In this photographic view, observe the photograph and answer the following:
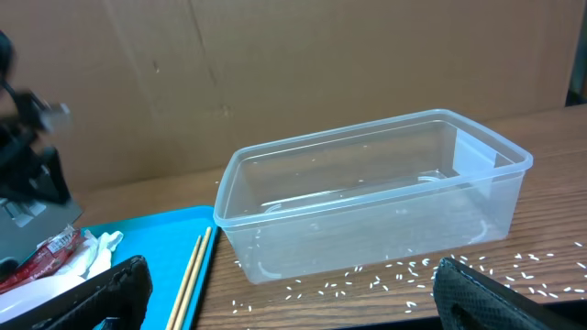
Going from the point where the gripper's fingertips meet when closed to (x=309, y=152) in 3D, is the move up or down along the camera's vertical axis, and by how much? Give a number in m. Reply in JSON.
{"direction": "up", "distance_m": 0.051}

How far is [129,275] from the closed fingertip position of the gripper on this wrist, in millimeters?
47

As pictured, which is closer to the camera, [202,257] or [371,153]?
[202,257]

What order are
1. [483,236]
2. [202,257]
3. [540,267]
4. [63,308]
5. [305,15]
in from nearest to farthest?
[63,308] → [540,267] → [483,236] → [202,257] → [305,15]

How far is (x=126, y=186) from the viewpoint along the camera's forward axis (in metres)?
0.672

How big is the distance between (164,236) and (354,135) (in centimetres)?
32.6

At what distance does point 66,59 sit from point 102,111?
0.110 m

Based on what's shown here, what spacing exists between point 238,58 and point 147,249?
0.364 m

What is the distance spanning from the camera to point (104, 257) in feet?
1.367

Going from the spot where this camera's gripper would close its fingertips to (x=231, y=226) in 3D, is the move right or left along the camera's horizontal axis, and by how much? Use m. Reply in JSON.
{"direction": "left", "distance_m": 0.057}

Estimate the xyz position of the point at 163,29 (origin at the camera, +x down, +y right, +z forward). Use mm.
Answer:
(-243, -230, 535)

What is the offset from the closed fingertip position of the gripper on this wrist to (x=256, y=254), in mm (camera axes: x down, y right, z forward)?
(60, -36, 217)

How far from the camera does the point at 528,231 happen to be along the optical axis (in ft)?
1.061

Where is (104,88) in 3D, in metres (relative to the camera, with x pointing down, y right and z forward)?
(-0.150, -0.371, 0.586)

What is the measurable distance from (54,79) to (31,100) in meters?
0.273

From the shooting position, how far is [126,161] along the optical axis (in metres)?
0.663

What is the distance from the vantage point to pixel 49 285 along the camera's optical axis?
1.229 feet

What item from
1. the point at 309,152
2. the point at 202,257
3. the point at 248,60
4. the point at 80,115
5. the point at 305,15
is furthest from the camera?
the point at 80,115

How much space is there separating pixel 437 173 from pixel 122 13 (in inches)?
23.57

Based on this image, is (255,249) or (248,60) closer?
(255,249)

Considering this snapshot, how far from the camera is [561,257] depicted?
11.32 inches

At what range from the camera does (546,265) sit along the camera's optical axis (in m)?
0.283

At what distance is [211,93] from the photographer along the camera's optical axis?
0.588 metres

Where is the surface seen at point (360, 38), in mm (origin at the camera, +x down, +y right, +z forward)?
(-226, 127, 537)

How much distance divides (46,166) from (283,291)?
320 mm

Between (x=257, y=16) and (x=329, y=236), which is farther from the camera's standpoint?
(x=257, y=16)

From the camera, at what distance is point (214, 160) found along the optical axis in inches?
25.85
